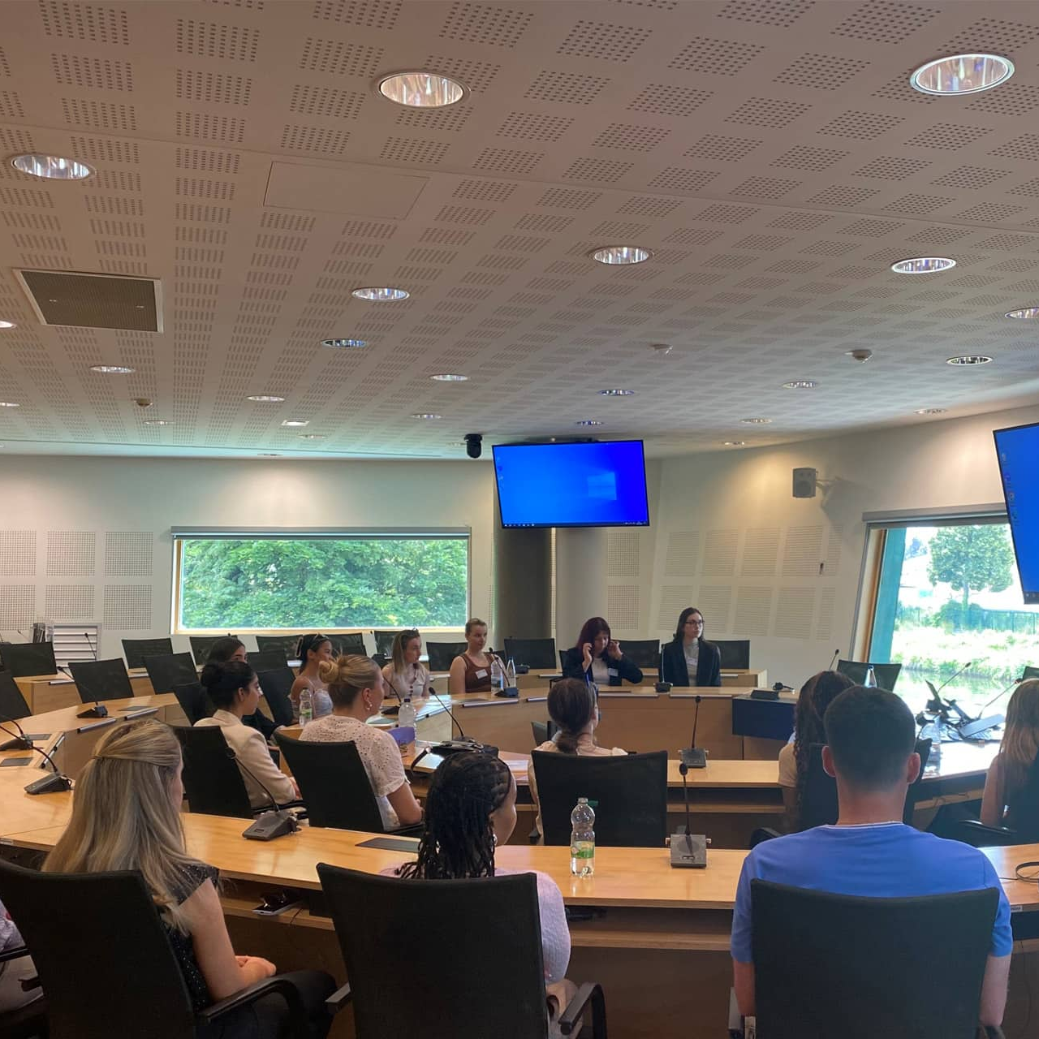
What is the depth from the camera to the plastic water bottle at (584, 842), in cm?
335.9
